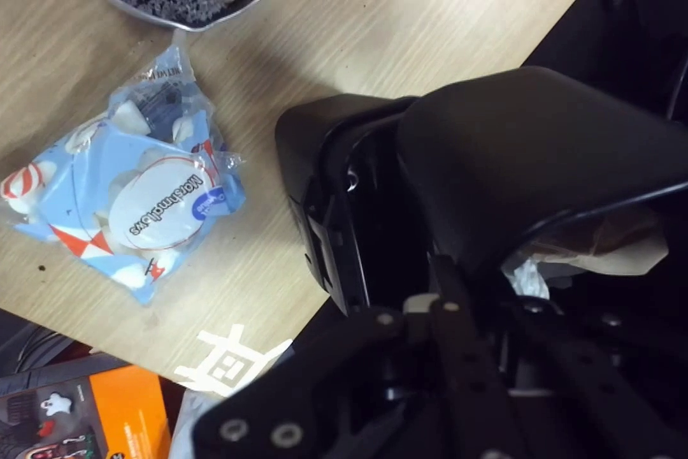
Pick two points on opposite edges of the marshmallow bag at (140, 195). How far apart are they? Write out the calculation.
Actual size ~ 13.5 cm
Opposite edges: (82, 124), (188, 253)
Size in pixels = sqrt((188 - 82)**2 + (253 - 124)**2) = 167 px
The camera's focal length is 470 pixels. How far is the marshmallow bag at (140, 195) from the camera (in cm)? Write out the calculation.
Depth = focal length * actual size / size in pixels = 470 * 13.5 / 167 = 38.0 cm
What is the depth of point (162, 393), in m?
0.682
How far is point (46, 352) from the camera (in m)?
0.643
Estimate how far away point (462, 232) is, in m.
0.154
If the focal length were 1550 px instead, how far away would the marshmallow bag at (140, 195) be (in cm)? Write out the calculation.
Depth = focal length * actual size / size in pixels = 1550 * 13.5 / 167 = 125.3 cm
